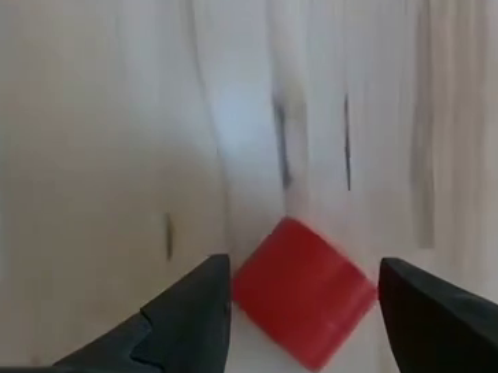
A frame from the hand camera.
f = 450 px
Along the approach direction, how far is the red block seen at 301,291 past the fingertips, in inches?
0.4
